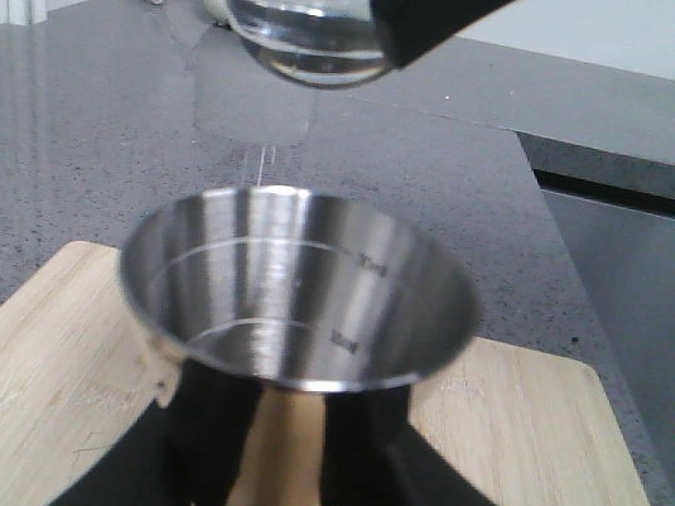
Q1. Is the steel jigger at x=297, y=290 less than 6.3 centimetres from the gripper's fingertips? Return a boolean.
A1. true

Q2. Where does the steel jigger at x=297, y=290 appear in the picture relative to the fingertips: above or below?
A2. above

